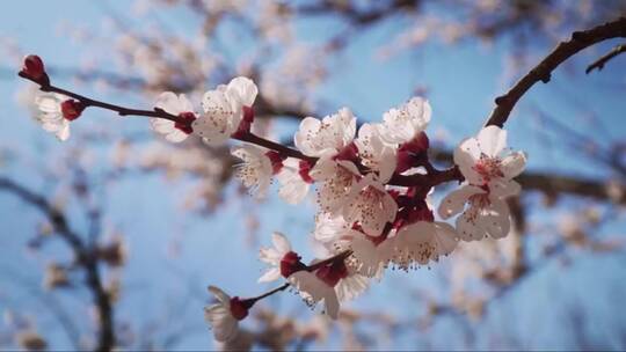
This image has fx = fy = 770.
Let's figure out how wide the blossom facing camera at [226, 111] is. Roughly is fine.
26 mm

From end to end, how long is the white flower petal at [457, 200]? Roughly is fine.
15 mm

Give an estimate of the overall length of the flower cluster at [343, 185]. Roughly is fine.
156 mm

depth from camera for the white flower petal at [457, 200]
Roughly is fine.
246 mm

